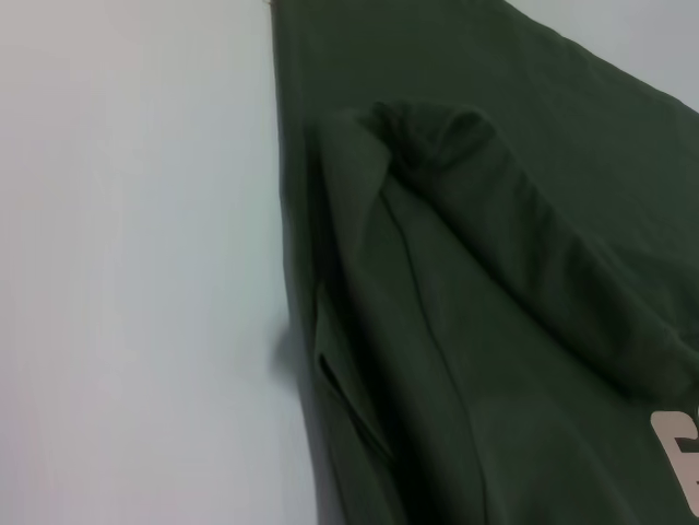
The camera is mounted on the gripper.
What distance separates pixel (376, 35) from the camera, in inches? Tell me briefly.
Roughly 14.2 in from the viewpoint.
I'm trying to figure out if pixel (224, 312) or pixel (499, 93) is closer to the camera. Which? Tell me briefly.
The nearer one is pixel (224, 312).
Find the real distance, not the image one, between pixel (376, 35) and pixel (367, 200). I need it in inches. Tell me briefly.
It's about 5.1 in.
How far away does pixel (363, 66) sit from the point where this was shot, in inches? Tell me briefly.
I'd estimate 13.3 in.
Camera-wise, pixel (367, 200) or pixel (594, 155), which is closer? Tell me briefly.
I'd say pixel (367, 200).
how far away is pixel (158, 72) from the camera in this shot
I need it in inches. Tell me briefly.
10.0 in.
